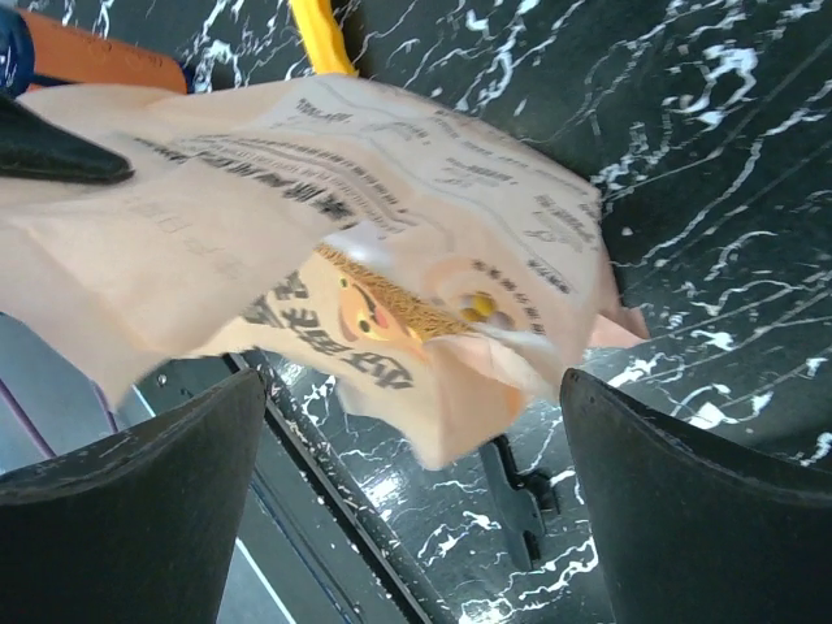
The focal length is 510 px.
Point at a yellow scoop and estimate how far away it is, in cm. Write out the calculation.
Location: (321, 38)
Edge pixels: (303, 45), (339, 31)
Apparent span = √((339 - 303)² + (45 - 31)²) = 39 px
Actual span ≈ 2.7 cm
Distance from the camera = focal length × actual span / apparent span = 510 × 2.7 / 39 = 35.3 cm
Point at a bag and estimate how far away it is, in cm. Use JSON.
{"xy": [414, 256], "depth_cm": 15.7}
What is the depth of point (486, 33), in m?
0.321
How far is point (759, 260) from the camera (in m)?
0.281
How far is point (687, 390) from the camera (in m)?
0.308
